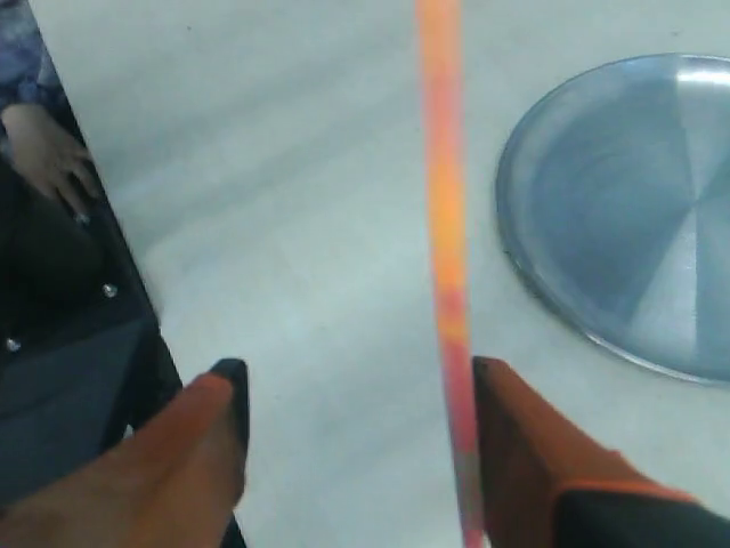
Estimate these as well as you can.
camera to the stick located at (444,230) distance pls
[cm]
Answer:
41.6 cm
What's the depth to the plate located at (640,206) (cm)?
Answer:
39.8 cm
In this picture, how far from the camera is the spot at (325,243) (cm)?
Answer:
42.4 cm
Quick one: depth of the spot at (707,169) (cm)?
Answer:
40.6 cm
